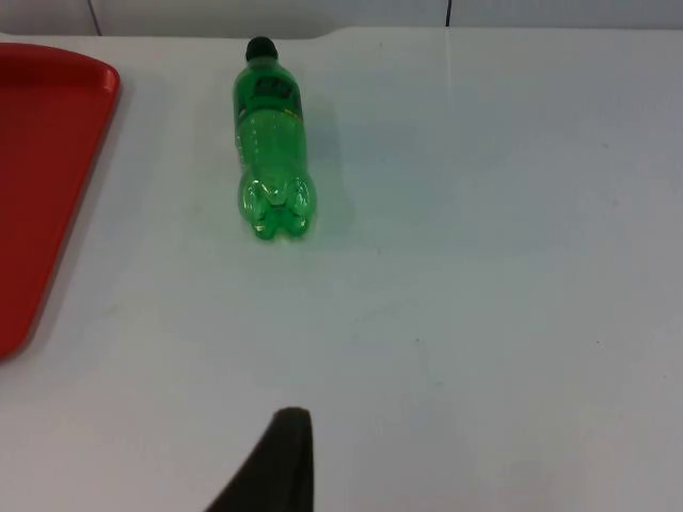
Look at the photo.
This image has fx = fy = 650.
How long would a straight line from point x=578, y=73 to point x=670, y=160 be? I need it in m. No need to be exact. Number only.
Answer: 0.15
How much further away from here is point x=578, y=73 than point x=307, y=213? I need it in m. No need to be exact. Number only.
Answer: 0.15
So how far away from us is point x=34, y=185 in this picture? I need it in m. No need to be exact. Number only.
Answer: 0.56
